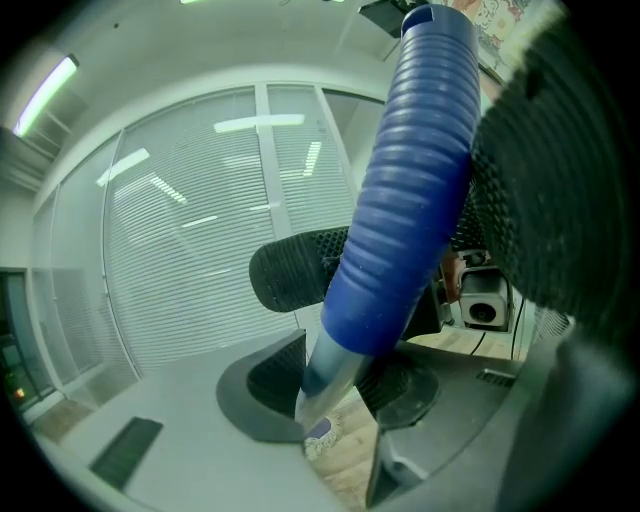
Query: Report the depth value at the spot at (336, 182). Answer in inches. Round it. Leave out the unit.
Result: 33
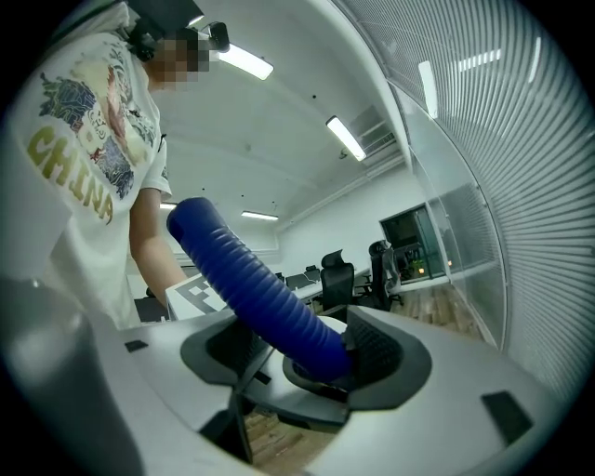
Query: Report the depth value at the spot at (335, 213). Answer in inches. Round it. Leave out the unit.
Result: 158
